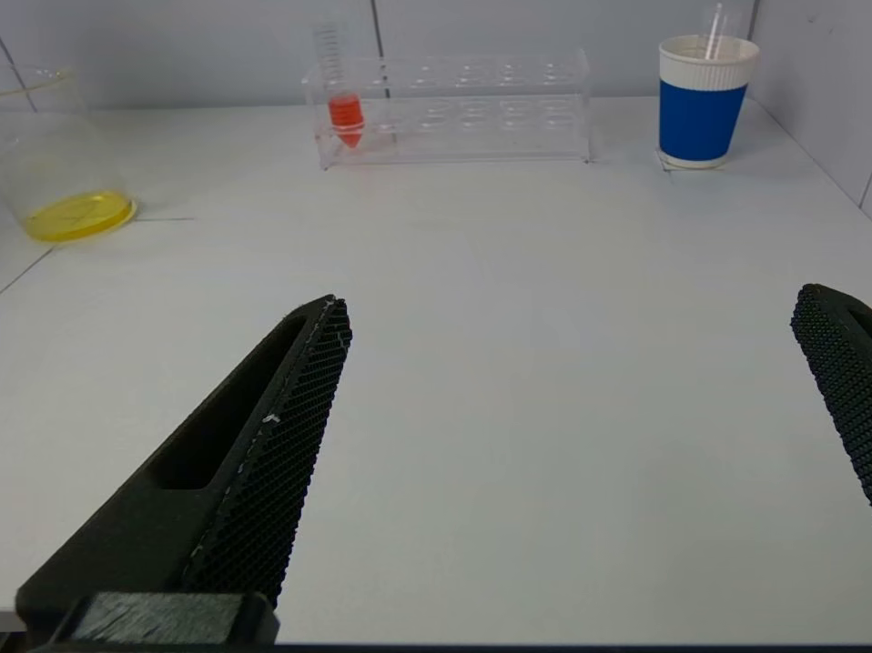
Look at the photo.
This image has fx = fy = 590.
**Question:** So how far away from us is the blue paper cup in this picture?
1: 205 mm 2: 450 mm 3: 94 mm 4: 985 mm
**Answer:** 2

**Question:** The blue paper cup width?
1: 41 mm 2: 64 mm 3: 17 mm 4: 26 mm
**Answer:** 2

